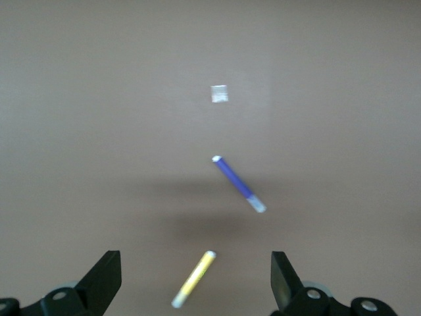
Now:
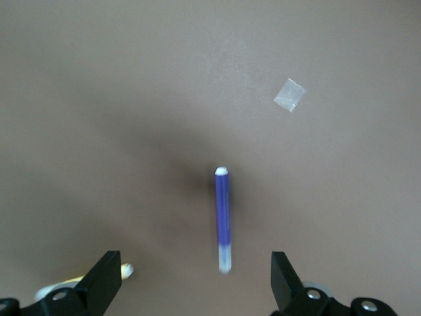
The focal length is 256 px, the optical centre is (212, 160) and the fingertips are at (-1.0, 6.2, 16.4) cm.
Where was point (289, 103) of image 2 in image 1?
[222, 98]
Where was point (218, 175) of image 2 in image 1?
[216, 161]
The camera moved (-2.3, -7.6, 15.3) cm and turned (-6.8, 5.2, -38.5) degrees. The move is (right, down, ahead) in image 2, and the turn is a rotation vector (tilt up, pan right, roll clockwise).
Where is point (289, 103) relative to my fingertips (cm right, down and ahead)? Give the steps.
Match in image 1: (222, 98)
Lens distortion: small
With the camera's turn undone = (222, 98) rotated by (6.8, -5.2, 38.5) degrees = (248, 80)
Shift in x = 248 - 289 = -41 px
Pixels from centre = 248 - 212 = 36 px
Depth = (focal length * move right - pixels from centre * move ahead) / shift = (256 * (-2.3) - 36 * 15.3) / (-41) = (-588.8 - 550.8) / (-41) = -1139.6 / (-41) = 27.8 cm
Right of the camera = (x - centre x) * depth / focal length = (289 - 212) * 27.8 / 256 = 8.4 cm
Down from the camera = (y - centre y) * depth / focal length = (103 - 160) * 27.8 / 256 = -6.2 cm
Offset = (right, down, depth) - fingertips = (8.4, -6.2, 27.8) - (-1.0, 6.2, 16.4) = (9.4, -12.4, 11.4) cm
Would closing now pinch that exact spot? no
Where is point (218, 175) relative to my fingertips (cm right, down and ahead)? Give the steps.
Match in image 1: (216, 161)
Lens distortion: small
With the camera's turn undone = (216, 161) rotated by (6.8, -5.2, 38.5) degrees = (203, 127)
Shift in y = 127 - 175 = -48 px
Pixels from centre = 127 - 160 = -33 px
Depth = (focal length * move down - pixels from centre * move ahead) / shift = (256 * (-7.6) - (-33) * 15.3) / (-48) = (-1945.6 - (-504.9)) / (-48) = -1440.7 / (-48) = 30.0 cm
Right of the camera = (x - centre x) * depth / focal length = (218 - 212) * 30.0 / 256 = 0.7 cm
Down from the camera = (y - centre y) * depth / focal length = (175 - 160) * 30.0 / 256 = 1.8 cm
Offset = (right, down, depth) - fingertips = (0.7, 1.8, 30.0) - (-1.0, 6.2, 16.4) = (1.7, -4.4, 13.6) cm
Would closing now pinch that exact spot? no
